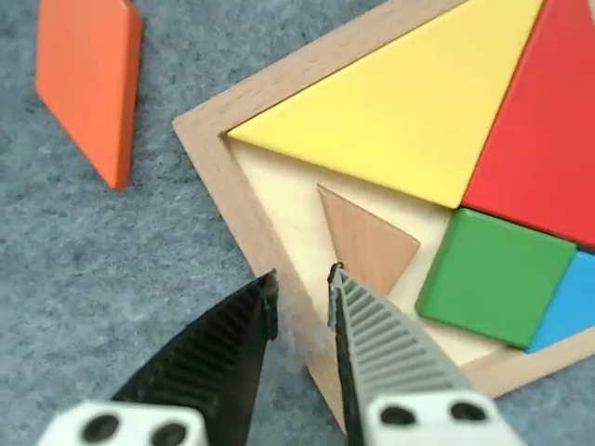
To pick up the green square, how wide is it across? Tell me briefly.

About 3.6 cm.

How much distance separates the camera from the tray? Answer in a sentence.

It's roughly 11.9 cm from the lens.

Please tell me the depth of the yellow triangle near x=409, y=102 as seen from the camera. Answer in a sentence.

It's 11.4 cm away.

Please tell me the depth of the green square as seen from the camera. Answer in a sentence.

It's 12.4 cm away.

